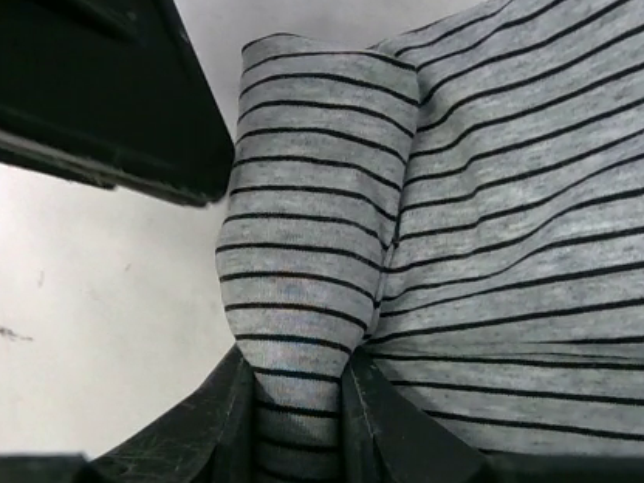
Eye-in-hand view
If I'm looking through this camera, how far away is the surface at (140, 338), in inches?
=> Approx. 7.6 in
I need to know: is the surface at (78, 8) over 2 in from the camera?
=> Yep
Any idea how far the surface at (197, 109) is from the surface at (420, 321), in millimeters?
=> Approx. 64 mm
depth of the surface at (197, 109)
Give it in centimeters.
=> Approx. 12.0 cm
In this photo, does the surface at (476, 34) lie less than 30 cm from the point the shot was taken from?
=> Yep
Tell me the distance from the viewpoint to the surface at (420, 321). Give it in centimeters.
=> Approx. 13.2 cm
